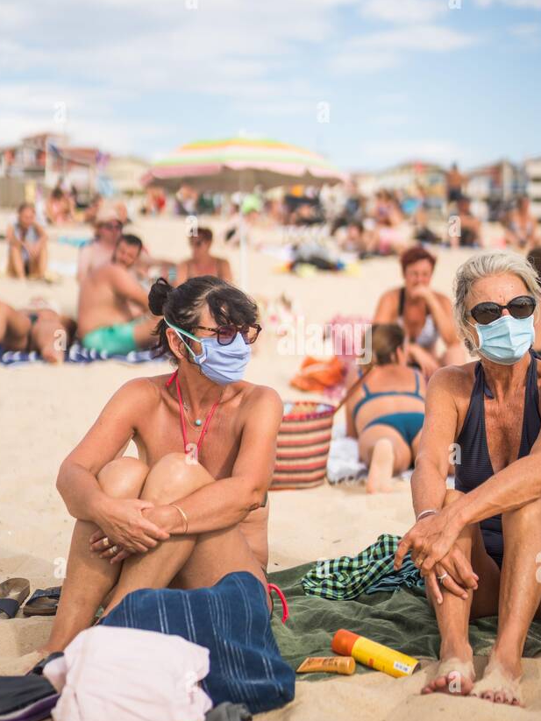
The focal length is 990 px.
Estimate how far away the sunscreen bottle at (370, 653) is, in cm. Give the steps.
Edges: (332, 638), (414, 672)
Real span ≈ 28.3 cm
Span in pixels = √((414 - 332)² + (672 - 638)²) = 89 px
Depth = focal length · real span / span in pixels = 990 · 28.3 / 89 = 314.8 cm
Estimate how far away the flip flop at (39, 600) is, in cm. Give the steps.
Edges: (23, 616), (60, 586)
Real span ≈ 17.1 cm
Span in pixels = √((60 - 23)² + (616 - 586)²) = 48 px
Depth = focal length · real span / span in pixels = 990 · 17.1 / 48 = 352.7 cm
